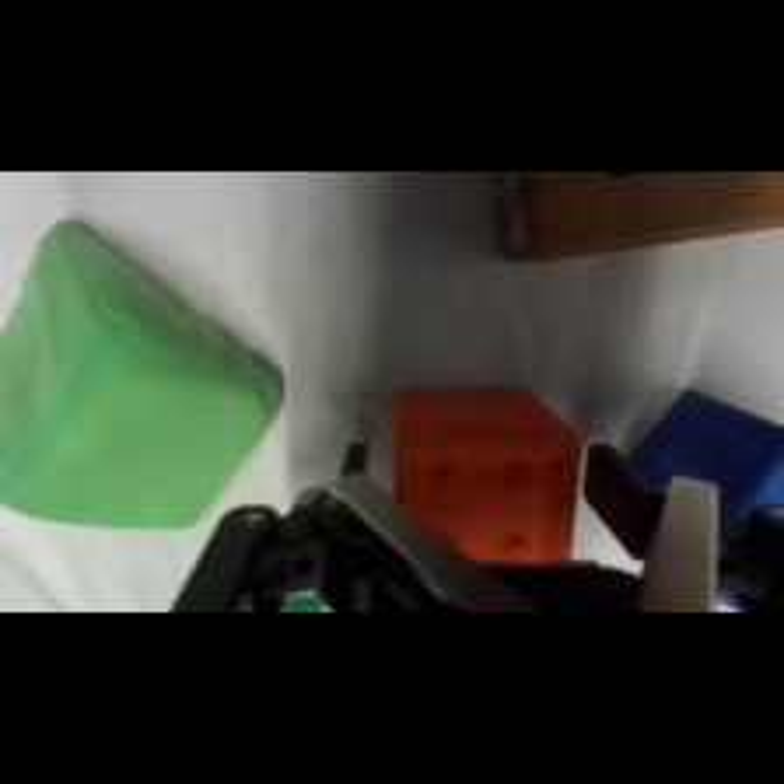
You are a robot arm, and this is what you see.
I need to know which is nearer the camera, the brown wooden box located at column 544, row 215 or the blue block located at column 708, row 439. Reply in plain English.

Of the brown wooden box located at column 544, row 215 and the blue block located at column 708, row 439, the camera is closer to the brown wooden box.

